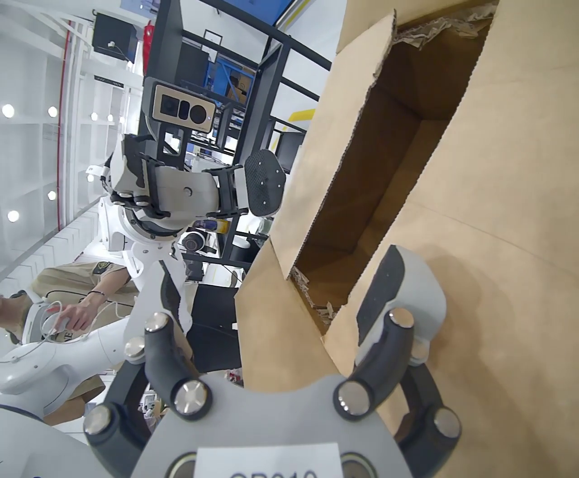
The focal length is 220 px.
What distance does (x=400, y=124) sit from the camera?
29.8 centimetres

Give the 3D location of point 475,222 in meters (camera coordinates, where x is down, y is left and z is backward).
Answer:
(-0.007, -0.088, -0.096)

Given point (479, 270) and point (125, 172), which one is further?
point (125, 172)

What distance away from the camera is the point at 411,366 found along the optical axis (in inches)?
3.12

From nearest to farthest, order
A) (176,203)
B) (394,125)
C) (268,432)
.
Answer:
(268,432)
(176,203)
(394,125)

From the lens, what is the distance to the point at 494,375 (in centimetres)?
8.2

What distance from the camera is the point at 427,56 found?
0.533 ft

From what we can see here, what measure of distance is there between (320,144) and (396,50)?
0.331 feet

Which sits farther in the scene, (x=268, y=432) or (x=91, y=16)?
(x=91, y=16)

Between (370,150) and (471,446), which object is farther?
(370,150)

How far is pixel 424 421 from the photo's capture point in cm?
6.6

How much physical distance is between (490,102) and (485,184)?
0.134 feet

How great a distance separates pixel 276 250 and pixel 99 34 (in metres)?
3.33

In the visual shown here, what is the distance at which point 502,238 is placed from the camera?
0.09 meters

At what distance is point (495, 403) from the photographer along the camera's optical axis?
0.261 feet

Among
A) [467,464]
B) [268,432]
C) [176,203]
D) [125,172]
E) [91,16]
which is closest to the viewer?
[268,432]

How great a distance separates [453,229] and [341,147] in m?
0.11

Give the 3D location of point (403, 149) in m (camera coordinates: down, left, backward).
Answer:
(-0.131, -0.180, -0.319)

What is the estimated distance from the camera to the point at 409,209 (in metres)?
0.13

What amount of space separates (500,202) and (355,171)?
0.24 metres

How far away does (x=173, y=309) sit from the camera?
0.299ft

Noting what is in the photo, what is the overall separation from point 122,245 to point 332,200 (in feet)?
0.94

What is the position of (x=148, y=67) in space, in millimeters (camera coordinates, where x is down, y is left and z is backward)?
(-430, 337, -520)
